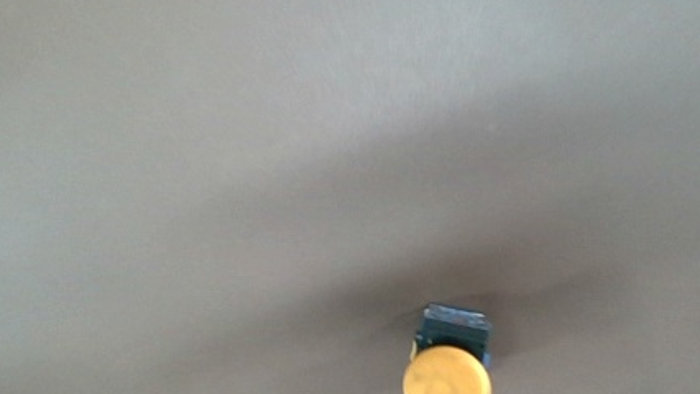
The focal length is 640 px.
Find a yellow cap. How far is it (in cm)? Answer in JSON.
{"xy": [446, 380], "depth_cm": 28.4}
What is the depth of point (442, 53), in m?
0.327
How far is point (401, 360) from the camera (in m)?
0.368
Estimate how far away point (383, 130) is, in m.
0.339
